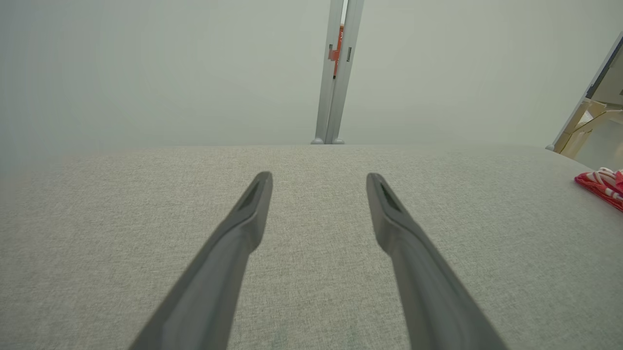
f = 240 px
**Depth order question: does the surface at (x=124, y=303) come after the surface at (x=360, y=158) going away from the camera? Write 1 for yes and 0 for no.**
0

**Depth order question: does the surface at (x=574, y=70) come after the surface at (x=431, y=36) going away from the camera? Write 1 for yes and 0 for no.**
1

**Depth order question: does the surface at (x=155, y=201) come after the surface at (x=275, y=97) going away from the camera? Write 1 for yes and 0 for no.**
0

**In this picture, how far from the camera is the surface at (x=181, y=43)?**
0.538 m

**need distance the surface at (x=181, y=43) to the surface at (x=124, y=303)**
0.560 m

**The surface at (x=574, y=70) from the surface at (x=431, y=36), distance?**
0.625 m

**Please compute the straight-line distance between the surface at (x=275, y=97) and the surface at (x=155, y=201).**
0.460 m

